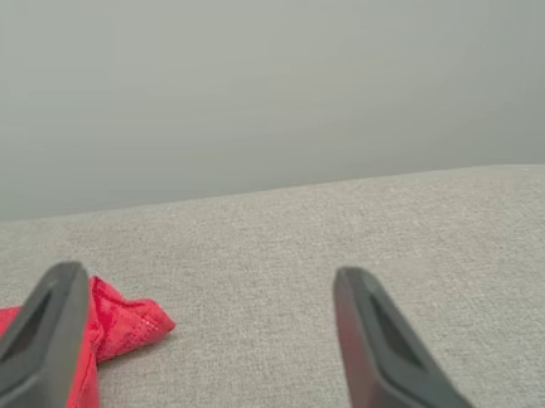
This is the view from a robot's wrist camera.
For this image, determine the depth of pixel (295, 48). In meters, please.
That's 0.613 meters.
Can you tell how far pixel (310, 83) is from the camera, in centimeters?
It's about 63.2 centimeters away.
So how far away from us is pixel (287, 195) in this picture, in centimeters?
The depth is 46.7 centimeters.
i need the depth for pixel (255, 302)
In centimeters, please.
That's 33.1 centimeters.
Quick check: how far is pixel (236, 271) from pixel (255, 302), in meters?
Around 0.034 meters, point to point.
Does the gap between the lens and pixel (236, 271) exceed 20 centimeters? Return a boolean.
True
